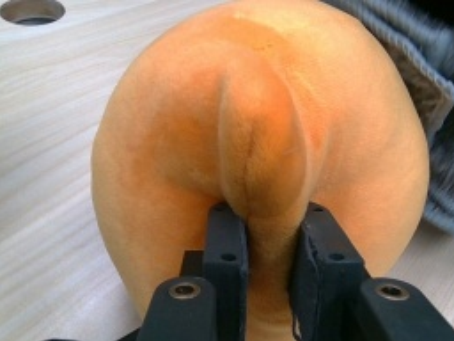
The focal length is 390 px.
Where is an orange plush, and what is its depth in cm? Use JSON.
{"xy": [261, 119], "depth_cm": 8.2}
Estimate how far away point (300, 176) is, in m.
0.09
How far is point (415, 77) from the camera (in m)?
0.15
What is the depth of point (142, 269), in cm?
11.3
